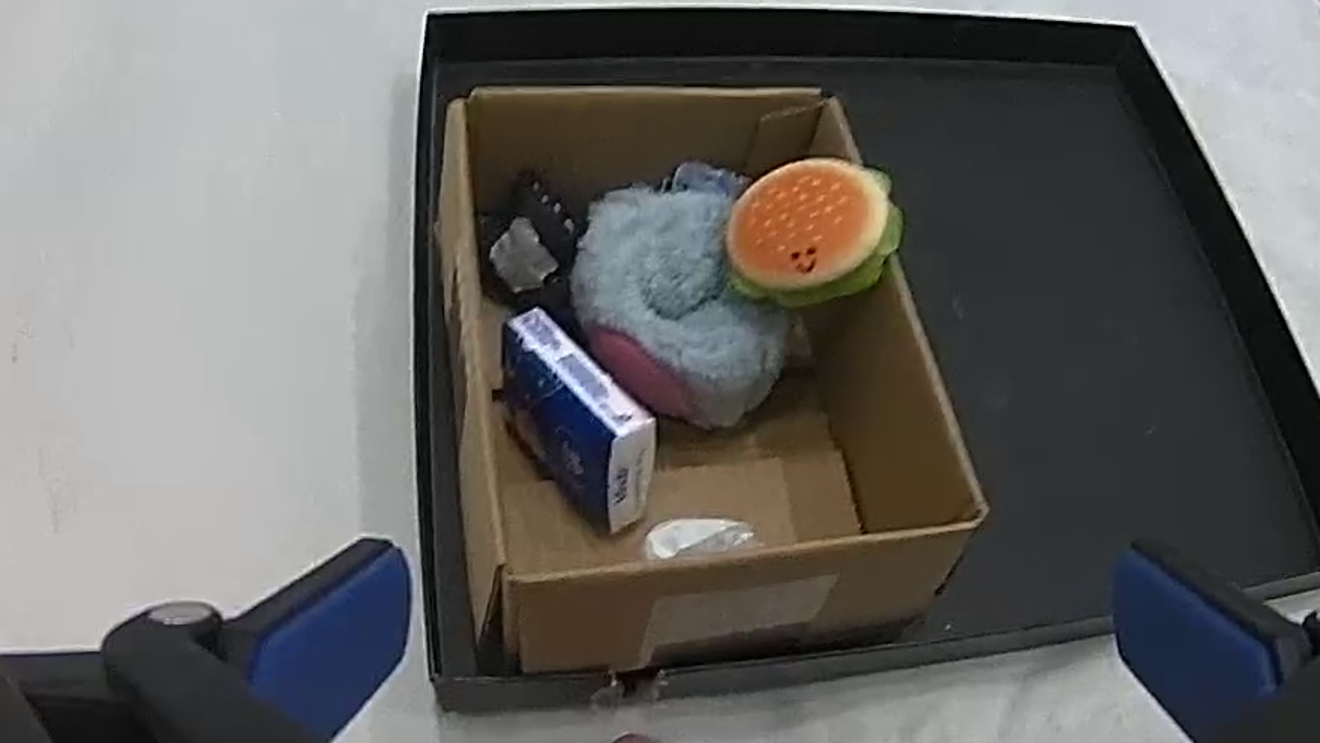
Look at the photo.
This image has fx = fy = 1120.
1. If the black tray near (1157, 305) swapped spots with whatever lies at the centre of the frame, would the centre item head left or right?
Right
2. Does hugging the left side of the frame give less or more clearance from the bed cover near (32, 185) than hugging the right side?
Less
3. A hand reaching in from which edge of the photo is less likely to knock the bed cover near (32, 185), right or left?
Right
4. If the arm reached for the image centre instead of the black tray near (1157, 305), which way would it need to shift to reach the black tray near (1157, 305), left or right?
Right
